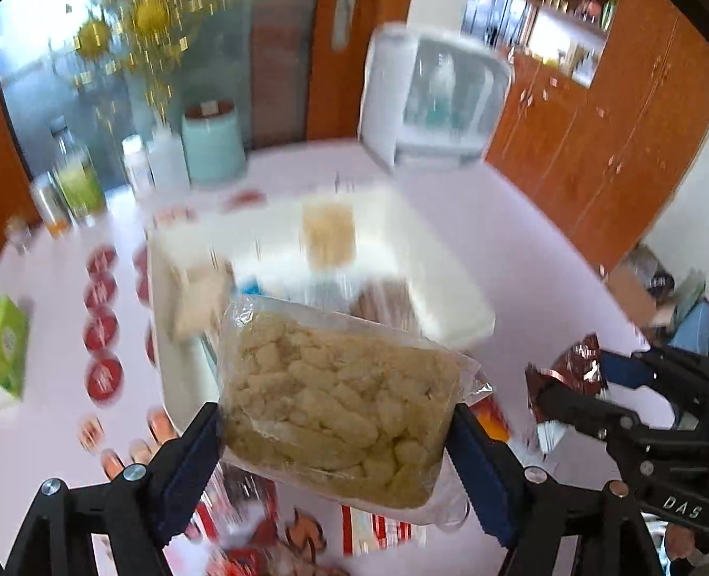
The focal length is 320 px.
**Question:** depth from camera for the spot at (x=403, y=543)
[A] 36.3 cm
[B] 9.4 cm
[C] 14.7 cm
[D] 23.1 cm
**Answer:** D

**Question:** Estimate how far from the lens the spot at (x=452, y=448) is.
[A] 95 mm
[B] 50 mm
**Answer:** A

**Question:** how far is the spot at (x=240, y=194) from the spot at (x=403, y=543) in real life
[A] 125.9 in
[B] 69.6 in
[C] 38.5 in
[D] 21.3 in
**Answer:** D

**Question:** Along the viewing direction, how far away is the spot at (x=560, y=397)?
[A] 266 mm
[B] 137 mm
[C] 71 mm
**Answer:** B

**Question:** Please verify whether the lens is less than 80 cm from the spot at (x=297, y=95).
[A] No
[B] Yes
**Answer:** B

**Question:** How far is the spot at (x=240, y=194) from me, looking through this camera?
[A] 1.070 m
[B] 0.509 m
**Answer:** B

